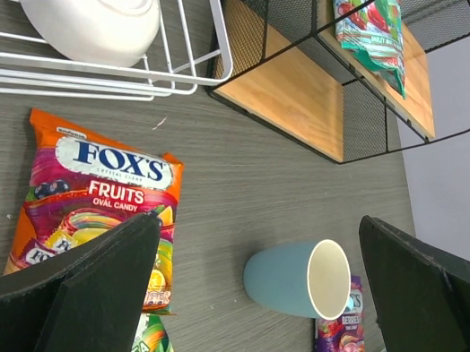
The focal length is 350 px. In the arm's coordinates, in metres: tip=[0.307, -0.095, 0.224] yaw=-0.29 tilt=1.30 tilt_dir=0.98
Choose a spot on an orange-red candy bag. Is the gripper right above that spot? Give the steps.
Orange-red candy bag: at (91, 181)
Going straight down, the gripper lands at: (75, 249)
Offset right in the picture ≈ -0.008 m (measured parallel to the ground, though from here the point appears right of the landing spot)
Offset up in the picture ≈ 0.049 m
Picture right, in the arm's axes = (cos(yaw), sin(yaw)) = (cos(-0.29), sin(-0.29)) = (0.958, -0.286)
Picture up, in the arm's axes = (-sin(yaw), cos(yaw)) = (0.286, 0.958)
Move = offset right · picture right + offset up · picture up = -0.008 · (0.958, -0.286) + 0.049 · (0.286, 0.958) = (0.006, 0.049) m
Goal = tip + move = (0.307, -0.095) + (0.006, 0.049) = (0.313, -0.046) m
Length of the move = √(0.006² + 0.049²) = 0.049 m
Lined up (within 0.02 m)? 0.049 ≥ 0.02, so no
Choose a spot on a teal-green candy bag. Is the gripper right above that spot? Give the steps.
Teal-green candy bag: at (370, 33)
Going straight down, the gripper lands at: (75, 249)
Offset right in the picture ≈ 0.162 m
Offset up in the picture ≈ 0.194 m
Picture right, in the arm's axes = (cos(yaw), sin(yaw)) = (cos(-0.29), sin(-0.29)) = (0.958, -0.286)
Picture up, in the arm's axes = (-sin(yaw), cos(yaw)) = (0.286, 0.958)
Move = offset right · picture right + offset up · picture up = 0.162 · (0.958, -0.286) + 0.194 · (0.286, 0.958) = (0.211, 0.140) m
Goal = tip + move = (0.307, -0.095) + (0.211, 0.140) = (0.518, 0.045) m
Length of the move = √(0.211² + 0.140²) = 0.253 m
Lined up (within 0.02 m)? 0.253 ≥ 0.02, so no
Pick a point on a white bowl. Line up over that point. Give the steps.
White bowl: at (94, 8)
Going straight down, the gripper lands at: (75, 249)
Offset right in the picture ≈ -0.038 m (measured parallel to the ground, though from here the point appears right of the landing spot)
Offset up in the picture ≈ 0.166 m
Picture right, in the arm's axes = (cos(yaw), sin(yaw)) = (cos(-0.29), sin(-0.29)) = (0.958, -0.286)
Picture up, in the arm's axes = (-sin(yaw), cos(yaw)) = (0.286, 0.958)
Move = offset right · picture right + offset up · picture up = -0.038 · (0.958, -0.286) + 0.166 · (0.286, 0.958) = (0.011, 0.170) m
Goal = tip + move = (0.307, -0.095) + (0.011, 0.170) = (0.318, 0.075) m
Length of the move = √(0.011² + 0.170²) = 0.170 m
Lined up already (within 0.02 m)? 0.170 ≥ 0.02, so no
